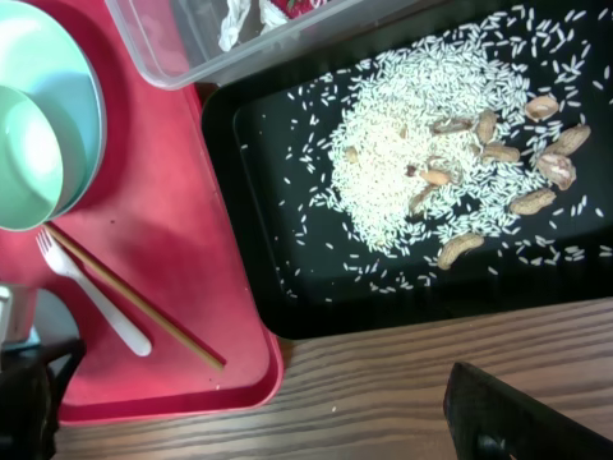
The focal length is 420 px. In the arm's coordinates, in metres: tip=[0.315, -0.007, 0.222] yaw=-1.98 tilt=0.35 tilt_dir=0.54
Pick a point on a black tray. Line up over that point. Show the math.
Black tray: pixel (252, 109)
Going straight down, the gripper lands at: (334, 209)
Offset right in the image ≈ -0.064 m
Offset up in the image ≈ 0.072 m
Image right, in the arm's axes = (cos(yaw), sin(yaw)) = (cos(-1.98), sin(-1.98)) = (-0.398, -0.917)
Image up, in the arm's axes = (-sin(yaw), cos(yaw)) = (0.917, -0.398)
Move = offset right × image right + offset up × image up = -0.064 × (-0.398, -0.917) + 0.072 × (0.917, -0.398) = (0.091, 0.030) m
New position = tip + move = (0.315, -0.007) + (0.091, 0.030) = (0.406, 0.023) m
Length of the move = √(0.091² + 0.030²) = 0.096 m
Lined up already (within 0.02 m)? 0.096 ≥ 0.02, so no
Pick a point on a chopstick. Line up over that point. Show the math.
Chopstick: pixel (73, 248)
Going straight down, the gripper lands at: (334, 209)
Offset right in the image ≈ -0.236 m
Offset up in the image ≈ -0.051 m
Image right, in the arm's axes = (cos(yaw), sin(yaw)) = (cos(-1.98), sin(-1.98)) = (-0.398, -0.917)
Image up, in the arm's axes = (-sin(yaw), cos(yaw)) = (0.917, -0.398)
Move = offset right × image right + offset up × image up = -0.236 × (-0.398, -0.917) + (-0.051) × (0.917, -0.398) = (0.047, 0.237) m
New position = tip + move = (0.315, -0.007) + (0.047, 0.237) = (0.362, 0.230) m
Length of the move = √(0.047² + 0.237²) = 0.242 m
Lined up already (within 0.02 m)? 0.242 ≥ 0.02, so no
